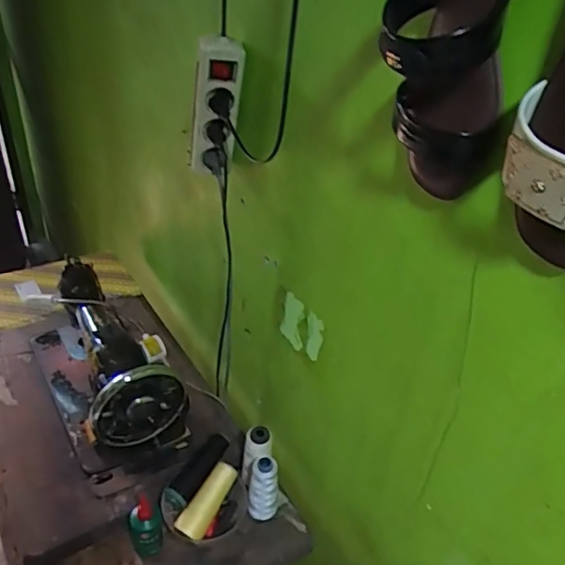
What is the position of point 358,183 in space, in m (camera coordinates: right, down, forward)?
(0.081, -0.107, 0.581)

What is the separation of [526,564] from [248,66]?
1.968ft

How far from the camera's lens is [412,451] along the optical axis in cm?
61.8

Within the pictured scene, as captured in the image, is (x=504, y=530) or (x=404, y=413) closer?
(x=504, y=530)

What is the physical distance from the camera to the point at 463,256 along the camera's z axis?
0.478 m

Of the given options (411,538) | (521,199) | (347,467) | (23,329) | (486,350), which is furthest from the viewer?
(23,329)

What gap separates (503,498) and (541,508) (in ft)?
0.140

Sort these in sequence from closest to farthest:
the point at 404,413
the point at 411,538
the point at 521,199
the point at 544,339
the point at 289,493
1. the point at 521,199
2. the point at 544,339
3. the point at 404,413
4. the point at 411,538
5. the point at 289,493

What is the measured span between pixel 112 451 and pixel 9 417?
0.198 metres

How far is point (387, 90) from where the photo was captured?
0.470 metres

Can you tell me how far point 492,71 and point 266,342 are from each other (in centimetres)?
58.8

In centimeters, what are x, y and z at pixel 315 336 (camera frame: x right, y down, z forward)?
(4.5, 7.3, 73.3)

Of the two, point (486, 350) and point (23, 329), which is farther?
point (23, 329)

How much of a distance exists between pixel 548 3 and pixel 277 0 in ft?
0.975

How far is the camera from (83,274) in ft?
3.129

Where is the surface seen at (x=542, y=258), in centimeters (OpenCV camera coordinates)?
(19.2, -1.8, 39.8)

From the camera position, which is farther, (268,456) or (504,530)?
(268,456)

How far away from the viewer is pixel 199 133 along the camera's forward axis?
685mm

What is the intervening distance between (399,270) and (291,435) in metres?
0.428

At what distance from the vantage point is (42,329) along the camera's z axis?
1079 millimetres

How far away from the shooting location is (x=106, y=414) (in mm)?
741

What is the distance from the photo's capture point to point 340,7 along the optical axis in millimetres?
509

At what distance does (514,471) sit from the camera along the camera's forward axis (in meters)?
0.498
